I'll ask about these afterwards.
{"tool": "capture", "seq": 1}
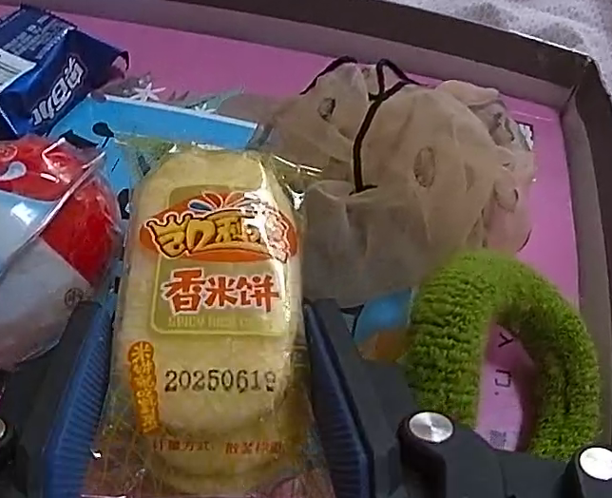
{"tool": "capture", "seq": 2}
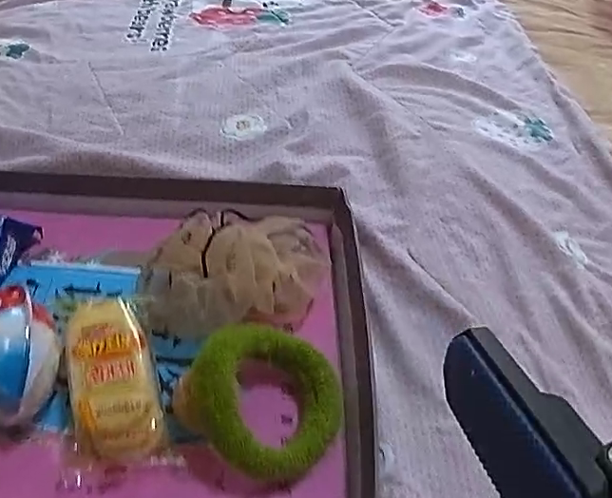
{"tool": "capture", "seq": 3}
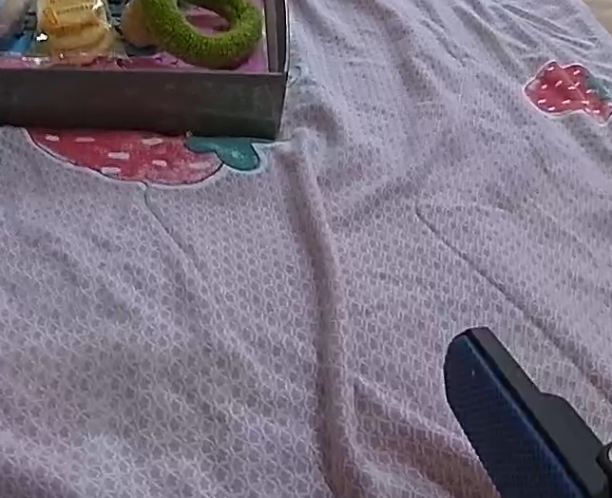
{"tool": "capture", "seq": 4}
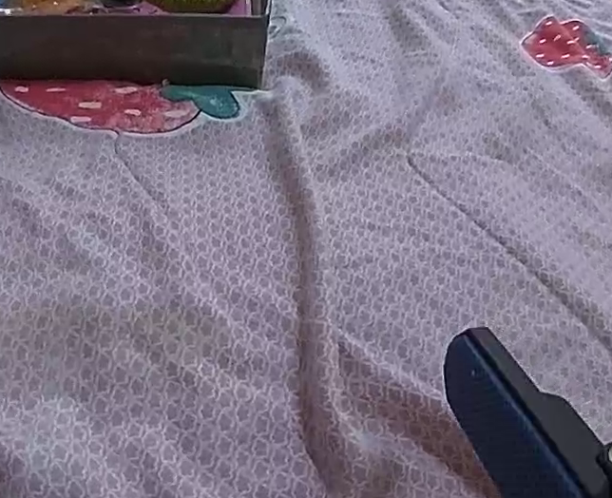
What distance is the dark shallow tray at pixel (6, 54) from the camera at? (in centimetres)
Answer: 22.1 centimeters
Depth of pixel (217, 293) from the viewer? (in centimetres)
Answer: 16.4 centimeters
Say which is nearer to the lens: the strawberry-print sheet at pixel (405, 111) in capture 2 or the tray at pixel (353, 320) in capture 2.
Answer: The tray
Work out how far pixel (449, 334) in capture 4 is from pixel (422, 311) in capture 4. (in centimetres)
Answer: 1.1 centimeters
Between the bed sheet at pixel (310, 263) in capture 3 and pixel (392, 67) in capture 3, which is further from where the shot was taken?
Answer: Pixel (392, 67) in capture 3
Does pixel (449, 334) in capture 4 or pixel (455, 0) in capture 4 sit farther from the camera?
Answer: Pixel (455, 0) in capture 4
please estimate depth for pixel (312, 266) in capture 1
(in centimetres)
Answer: 16.0 centimeters
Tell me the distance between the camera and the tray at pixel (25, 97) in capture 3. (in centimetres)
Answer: 24.0 centimeters
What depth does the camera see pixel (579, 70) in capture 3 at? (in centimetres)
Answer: 34.0 centimeters
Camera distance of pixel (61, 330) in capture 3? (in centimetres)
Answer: 17.4 centimeters
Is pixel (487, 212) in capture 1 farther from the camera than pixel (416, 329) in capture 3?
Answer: No
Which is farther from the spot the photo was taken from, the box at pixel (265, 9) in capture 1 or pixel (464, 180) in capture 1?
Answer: The box at pixel (265, 9) in capture 1
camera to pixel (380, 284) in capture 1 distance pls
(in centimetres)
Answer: 15.6 centimeters
